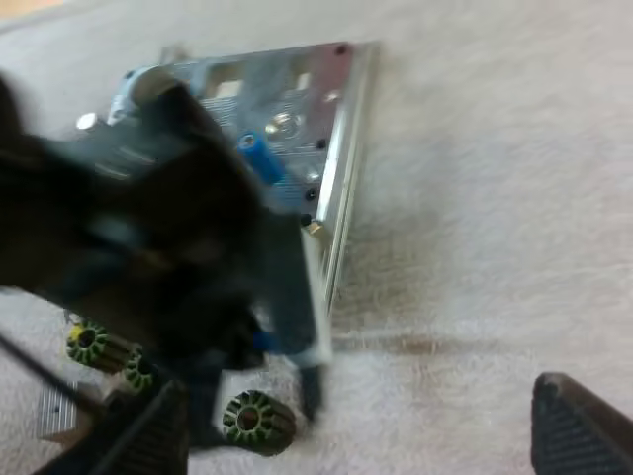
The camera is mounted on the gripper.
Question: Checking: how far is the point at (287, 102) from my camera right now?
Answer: Somewhere near 0.514 metres.

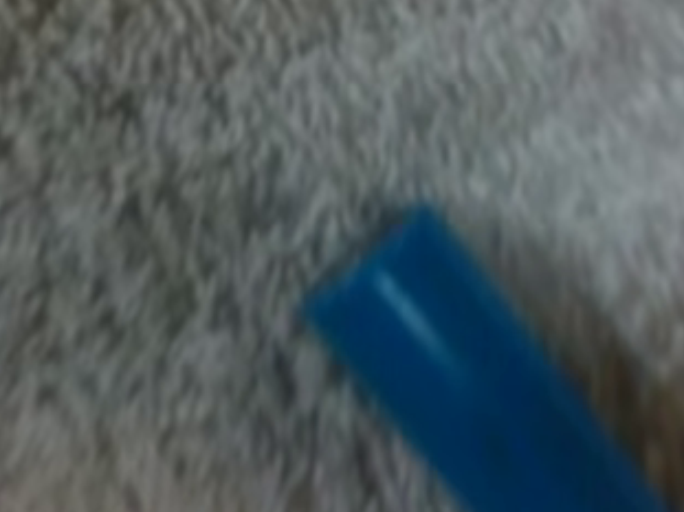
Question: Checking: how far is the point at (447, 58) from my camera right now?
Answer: Somewhere near 0.141 metres.

